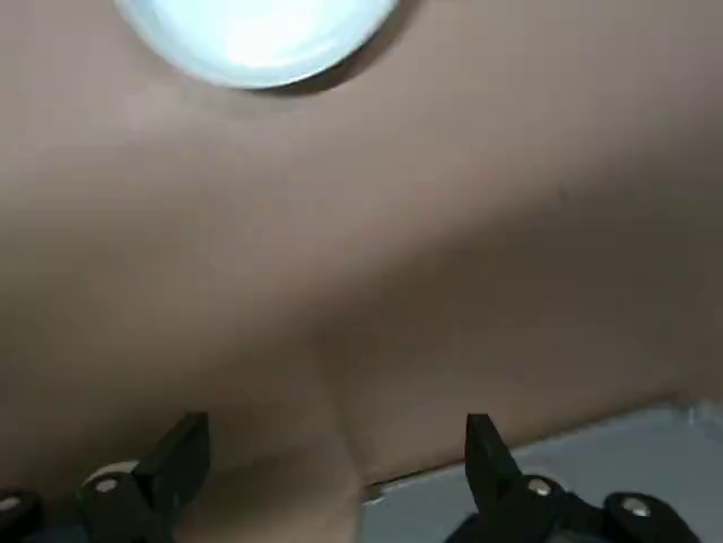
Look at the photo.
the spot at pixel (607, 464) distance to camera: 26.1 cm
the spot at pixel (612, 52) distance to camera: 24.1 cm
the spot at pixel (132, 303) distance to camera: 32.8 cm
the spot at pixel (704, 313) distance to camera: 27.2 cm
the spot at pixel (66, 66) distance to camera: 28.5 cm
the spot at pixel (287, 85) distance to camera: 27.0 cm
